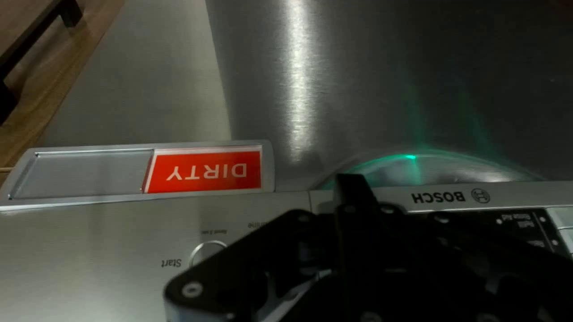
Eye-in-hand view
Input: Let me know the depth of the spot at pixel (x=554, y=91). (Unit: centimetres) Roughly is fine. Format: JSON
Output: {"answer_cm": 32}
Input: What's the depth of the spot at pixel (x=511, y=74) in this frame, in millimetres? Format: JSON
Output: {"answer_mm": 343}
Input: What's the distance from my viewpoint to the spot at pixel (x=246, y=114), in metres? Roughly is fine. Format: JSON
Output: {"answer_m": 0.28}
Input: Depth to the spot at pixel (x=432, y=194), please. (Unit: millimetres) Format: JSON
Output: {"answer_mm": 213}
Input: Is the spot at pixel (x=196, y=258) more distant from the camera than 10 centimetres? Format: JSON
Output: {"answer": true}
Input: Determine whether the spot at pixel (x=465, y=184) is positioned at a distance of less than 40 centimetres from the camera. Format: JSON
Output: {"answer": true}
